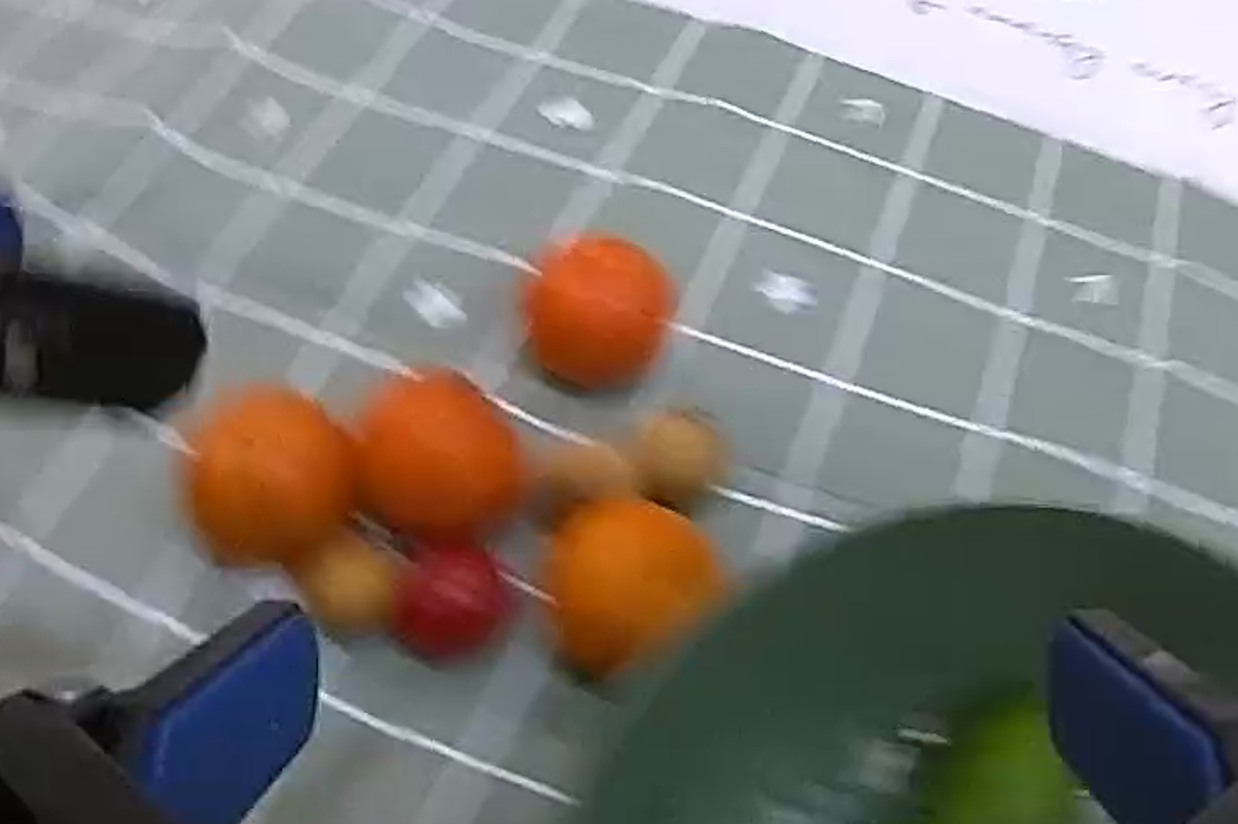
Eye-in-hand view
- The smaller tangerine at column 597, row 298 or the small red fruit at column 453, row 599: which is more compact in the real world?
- The small red fruit
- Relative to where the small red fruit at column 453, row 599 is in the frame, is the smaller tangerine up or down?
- Up
